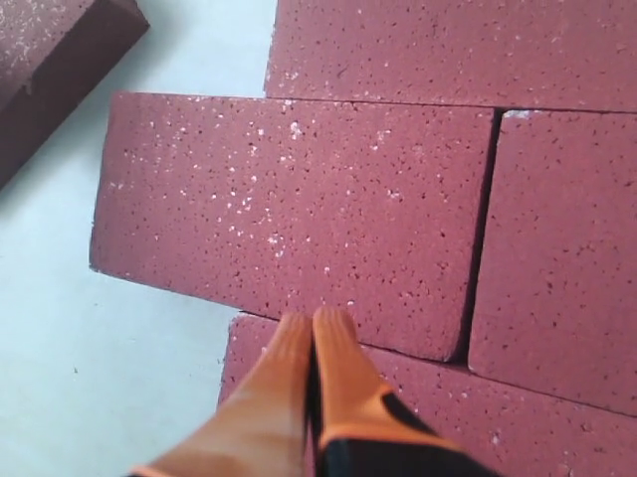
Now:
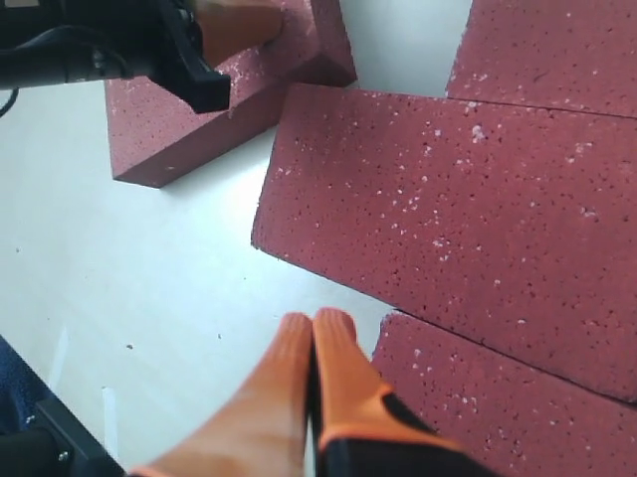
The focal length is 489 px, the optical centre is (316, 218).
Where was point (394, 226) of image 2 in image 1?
[231, 228]
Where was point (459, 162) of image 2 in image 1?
[282, 159]
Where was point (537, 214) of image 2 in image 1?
[353, 200]
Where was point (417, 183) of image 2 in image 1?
[248, 183]
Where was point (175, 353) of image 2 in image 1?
[30, 397]
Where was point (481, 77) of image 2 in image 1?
[292, 75]
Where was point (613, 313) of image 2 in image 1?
[423, 283]
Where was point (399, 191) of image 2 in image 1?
[232, 193]
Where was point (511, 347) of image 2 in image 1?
hidden
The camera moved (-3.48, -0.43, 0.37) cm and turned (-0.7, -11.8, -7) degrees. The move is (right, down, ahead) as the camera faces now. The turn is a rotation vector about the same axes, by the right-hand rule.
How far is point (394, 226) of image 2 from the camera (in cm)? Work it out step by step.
In image 1: (231, 228)
Lens distortion: small
With the camera's turn undone = (231, 228) rotated by (0.7, 11.8, 7) degrees = (332, 218)
Shift in x = 332 - 394 = -62 px
Pixels from centre = 332 - 316 = 16 px
Depth = (focal length * move right - pixels from centre * move ahead) / shift = (489 * (-3.48) - 16 * 0.37) / (-62) = (-1701.72 - 5.92) / (-62) = -1707.64 / (-62) = 27.5 cm
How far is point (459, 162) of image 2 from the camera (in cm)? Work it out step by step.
In image 1: (282, 159)
Lens distortion: small
With the camera's turn undone = (282, 159) rotated by (0.7, 11.8, 7) degrees = (391, 155)
Shift in x = 391 - 459 = -68 px
Pixels from centre = 391 - 316 = 75 px
Depth = (focal length * move right - pixels from centre * move ahead) / shift = (489 * (-3.48) - 75 * 0.37) / (-68) = (-1701.72 - 27.75) / (-68) = -1729.47 / (-68) = 25.4 cm
